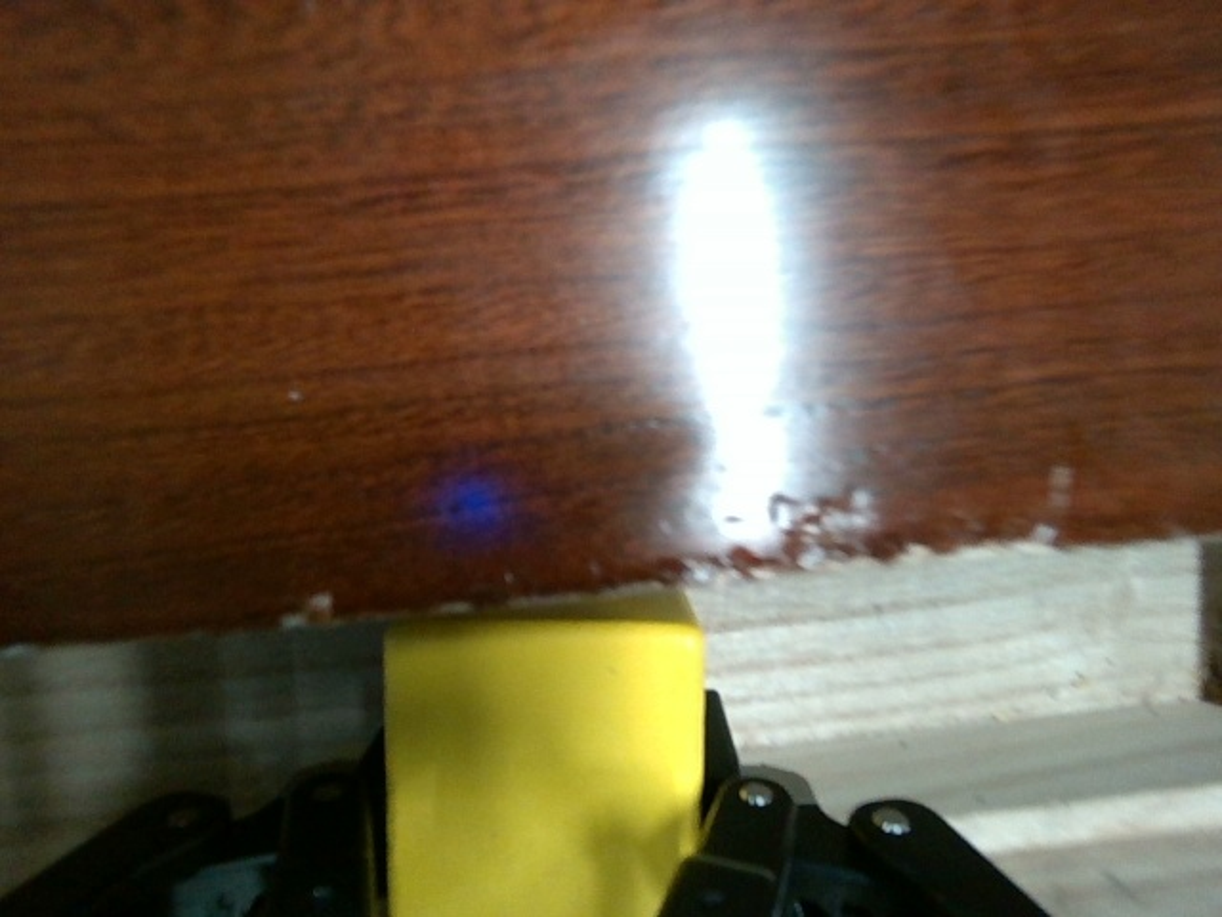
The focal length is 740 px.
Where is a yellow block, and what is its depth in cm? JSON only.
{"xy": [545, 734], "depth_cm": 11.5}
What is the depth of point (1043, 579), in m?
0.191
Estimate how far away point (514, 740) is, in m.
0.114
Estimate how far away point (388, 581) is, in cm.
8.7
